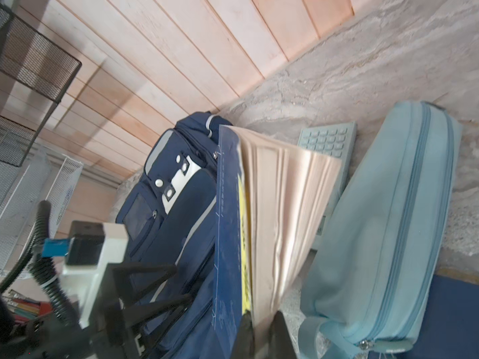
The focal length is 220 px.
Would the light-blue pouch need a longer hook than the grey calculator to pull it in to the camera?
no

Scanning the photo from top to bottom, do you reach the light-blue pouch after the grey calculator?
yes

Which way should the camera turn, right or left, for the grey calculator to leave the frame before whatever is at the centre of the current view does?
left

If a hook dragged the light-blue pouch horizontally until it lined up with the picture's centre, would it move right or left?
left

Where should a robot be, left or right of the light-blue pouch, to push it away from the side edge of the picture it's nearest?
right

